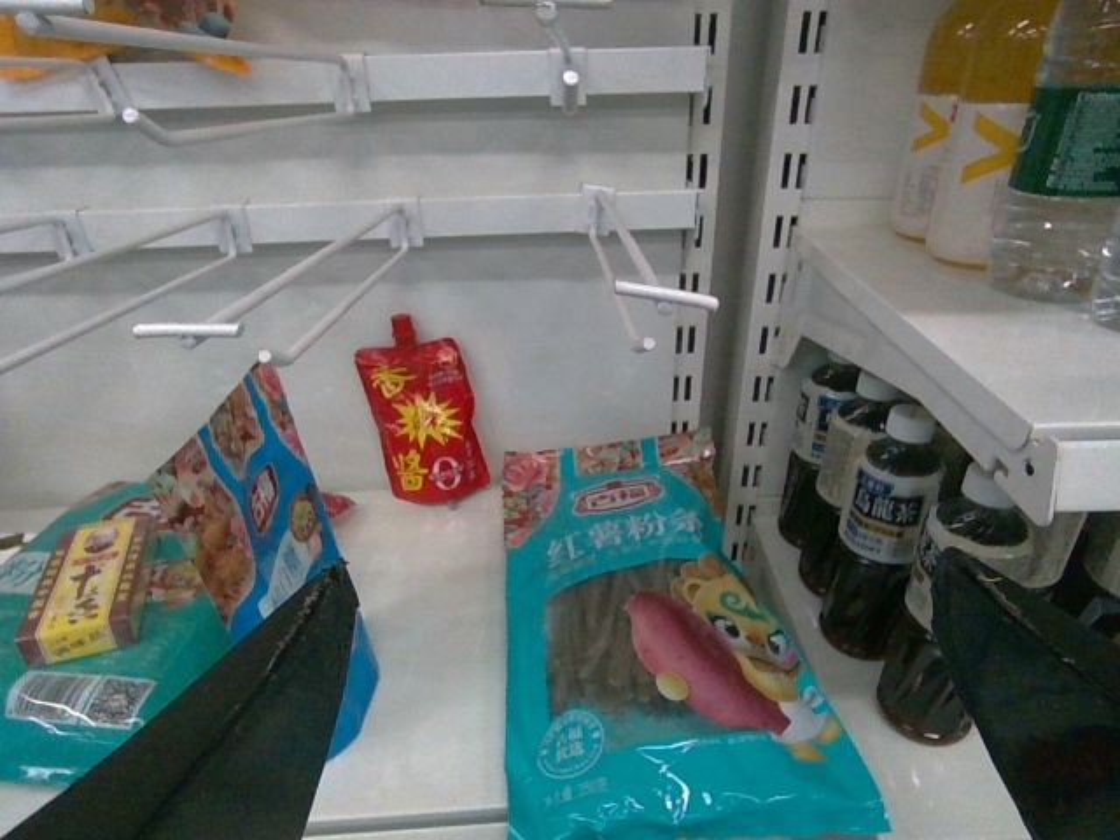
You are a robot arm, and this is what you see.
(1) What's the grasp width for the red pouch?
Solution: 9.3 centimetres.
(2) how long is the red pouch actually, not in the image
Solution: 17.8 centimetres.
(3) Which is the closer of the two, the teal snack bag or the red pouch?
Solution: The teal snack bag.
